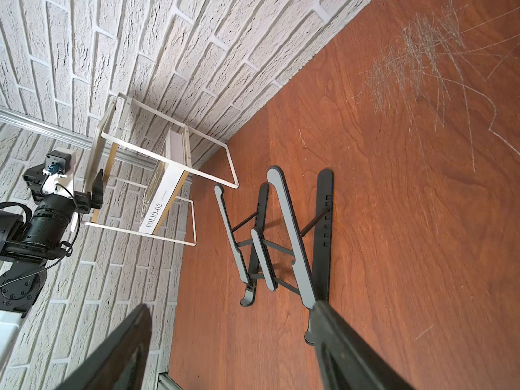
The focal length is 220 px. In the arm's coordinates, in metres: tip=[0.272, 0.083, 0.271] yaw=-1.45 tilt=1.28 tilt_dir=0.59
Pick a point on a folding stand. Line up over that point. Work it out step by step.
Folding stand: at (312, 283)
Going straight down, the gripper lands at: (455, 330)
Gap right in the image: about -0.129 m
Gap up in the image: about 0.056 m
Image right, in the arm's axes = (cos(yaw), sin(yaw)) = (cos(-1.45), sin(-1.45)) = (0.121, -0.993)
Image up, in the arm's axes = (-sin(yaw), cos(yaw)) = (0.993, 0.121)
Move = gap right * image right + gap up * image up = -0.129 * (0.121, -0.993) + 0.056 * (0.993, 0.121) = (0.040, 0.135) m
Target = tip + move = (0.272, 0.083) + (0.040, 0.135) = (0.312, 0.218) m
Distance to move = sqrt(0.040^2 + 0.135^2) = 0.141 m
Already lined up (within 0.02 m)? 0.141 >= 0.02, so no
